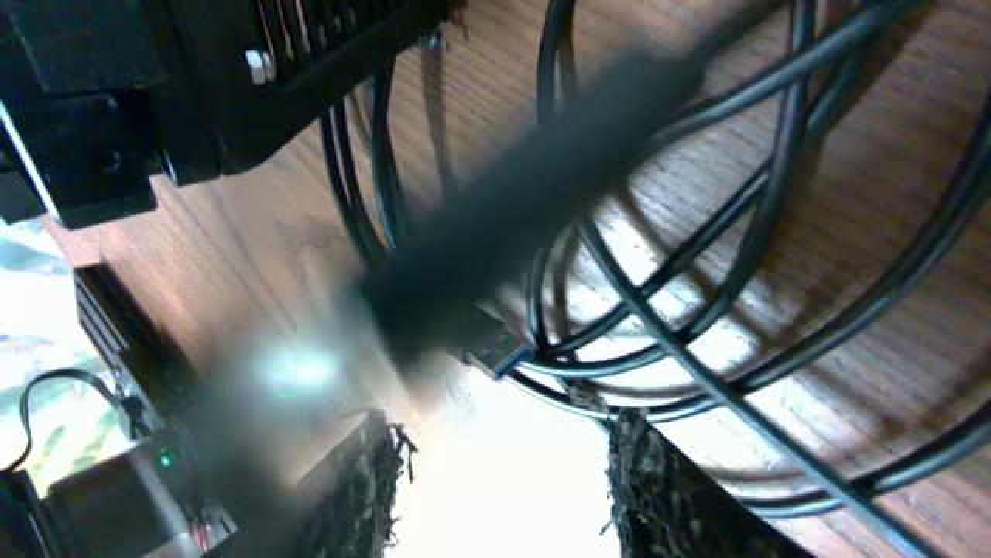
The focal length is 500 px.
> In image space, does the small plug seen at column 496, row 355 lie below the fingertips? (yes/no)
no
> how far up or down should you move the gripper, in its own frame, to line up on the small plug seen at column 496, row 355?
down 2.1 cm
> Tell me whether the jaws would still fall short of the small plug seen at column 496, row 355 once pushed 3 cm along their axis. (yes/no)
yes
